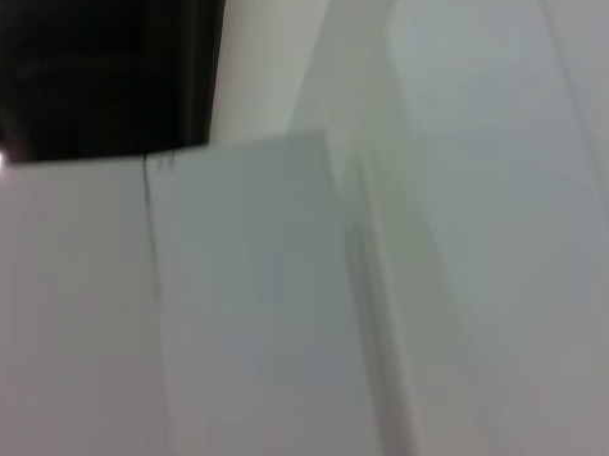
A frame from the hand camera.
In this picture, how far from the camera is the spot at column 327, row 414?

133.4 cm

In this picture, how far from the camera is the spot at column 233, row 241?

143.6 cm

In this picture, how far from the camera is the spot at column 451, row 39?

92.5 cm

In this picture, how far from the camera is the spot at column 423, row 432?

118.1 cm

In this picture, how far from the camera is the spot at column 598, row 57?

64.3 cm

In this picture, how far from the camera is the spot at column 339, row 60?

140.5 cm

